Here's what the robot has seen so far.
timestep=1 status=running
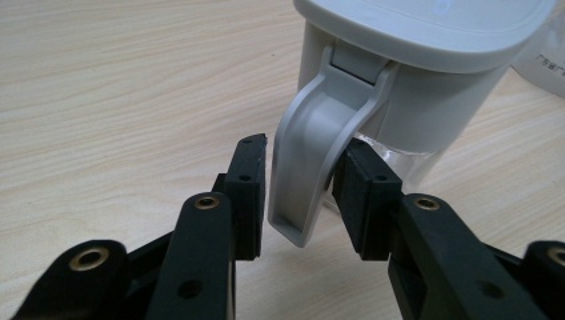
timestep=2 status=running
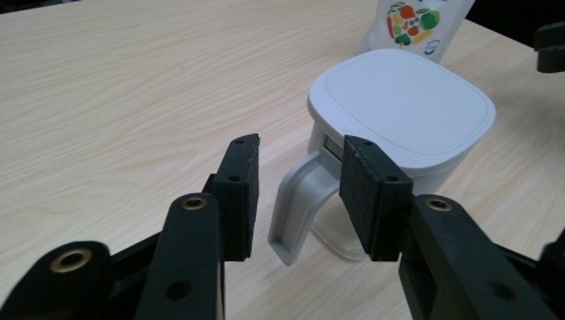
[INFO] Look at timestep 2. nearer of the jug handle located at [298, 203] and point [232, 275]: The jug handle located at [298, 203].
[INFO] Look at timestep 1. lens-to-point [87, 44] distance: 10.6 in.
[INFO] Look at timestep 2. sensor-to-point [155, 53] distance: 13.7 in.
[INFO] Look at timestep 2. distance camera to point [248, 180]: 3.3 in.
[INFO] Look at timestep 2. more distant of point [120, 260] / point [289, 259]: Point [289, 259].
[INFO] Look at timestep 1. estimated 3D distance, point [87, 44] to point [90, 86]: 2.6 in.
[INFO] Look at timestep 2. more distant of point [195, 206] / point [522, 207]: Point [522, 207].
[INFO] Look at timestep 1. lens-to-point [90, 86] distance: 9.2 in.
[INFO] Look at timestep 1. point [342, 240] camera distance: 6.4 in.
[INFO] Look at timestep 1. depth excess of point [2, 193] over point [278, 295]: 1.1 in.
